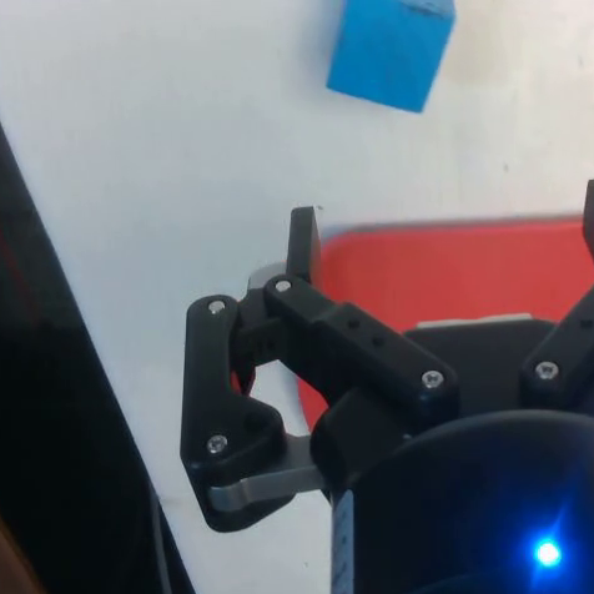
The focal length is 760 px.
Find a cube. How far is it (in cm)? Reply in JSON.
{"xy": [391, 51], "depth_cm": 35.7}
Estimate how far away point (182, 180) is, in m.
0.46
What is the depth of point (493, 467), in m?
0.11
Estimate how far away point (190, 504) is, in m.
0.68
